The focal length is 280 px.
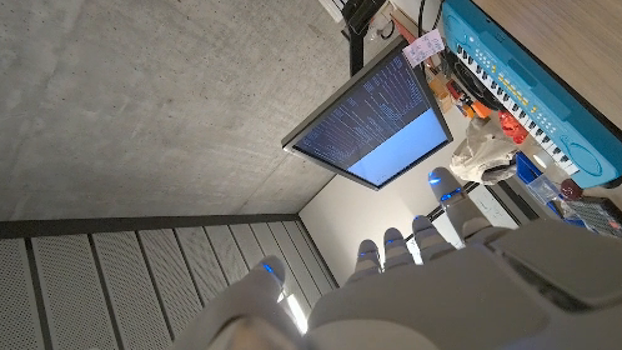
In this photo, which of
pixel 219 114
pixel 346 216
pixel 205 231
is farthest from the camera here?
pixel 346 216

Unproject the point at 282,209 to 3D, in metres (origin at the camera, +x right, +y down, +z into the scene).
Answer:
(-0.236, 0.287, 2.466)

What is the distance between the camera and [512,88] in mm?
500

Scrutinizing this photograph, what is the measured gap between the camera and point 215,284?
1639 mm

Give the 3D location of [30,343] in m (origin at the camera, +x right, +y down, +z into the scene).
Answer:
(-0.963, 0.539, 1.022)

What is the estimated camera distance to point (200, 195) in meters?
1.71

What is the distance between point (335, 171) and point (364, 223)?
1539 mm

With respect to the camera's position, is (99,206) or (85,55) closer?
(85,55)

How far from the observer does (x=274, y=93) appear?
1.43 metres

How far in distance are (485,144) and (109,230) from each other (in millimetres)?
1780

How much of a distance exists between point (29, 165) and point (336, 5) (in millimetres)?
1178

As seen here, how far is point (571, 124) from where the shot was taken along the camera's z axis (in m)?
0.41

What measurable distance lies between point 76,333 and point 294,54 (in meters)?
1.36

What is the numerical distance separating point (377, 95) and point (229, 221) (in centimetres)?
161.1

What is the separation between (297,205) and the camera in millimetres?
2589

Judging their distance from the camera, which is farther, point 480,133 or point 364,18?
point 480,133

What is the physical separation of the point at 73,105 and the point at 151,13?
386 mm

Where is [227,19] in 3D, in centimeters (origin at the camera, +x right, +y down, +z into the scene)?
(-29.0, -50.7, 106.6)

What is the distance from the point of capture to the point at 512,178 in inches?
62.41

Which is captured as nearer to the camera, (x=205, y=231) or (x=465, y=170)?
(x=465, y=170)

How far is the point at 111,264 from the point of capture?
1344 millimetres

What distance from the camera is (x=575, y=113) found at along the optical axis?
410 mm

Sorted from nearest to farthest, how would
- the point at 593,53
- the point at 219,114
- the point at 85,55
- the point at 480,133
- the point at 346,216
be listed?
the point at 593,53
the point at 85,55
the point at 480,133
the point at 219,114
the point at 346,216
